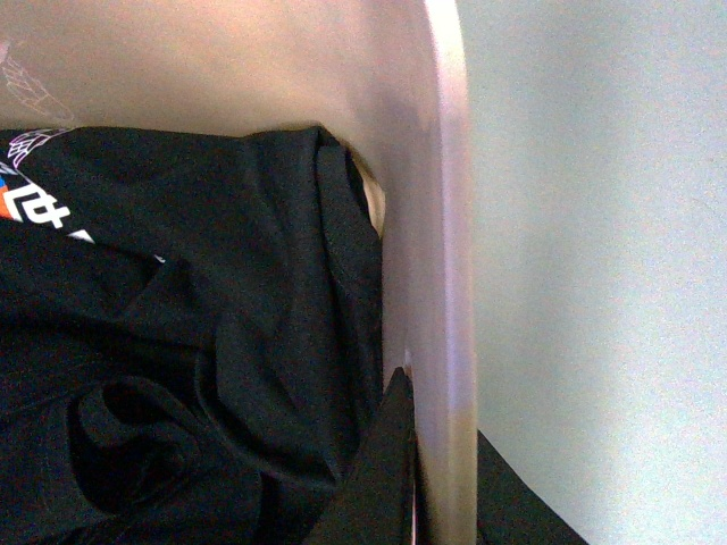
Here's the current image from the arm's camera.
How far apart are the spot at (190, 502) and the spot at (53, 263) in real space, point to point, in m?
0.128 m
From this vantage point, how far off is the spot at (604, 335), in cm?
24.2 cm
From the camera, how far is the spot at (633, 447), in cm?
23.9 cm
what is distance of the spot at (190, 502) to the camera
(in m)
0.208 m
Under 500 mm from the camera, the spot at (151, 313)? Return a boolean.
true
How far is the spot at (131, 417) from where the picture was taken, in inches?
8.0 in
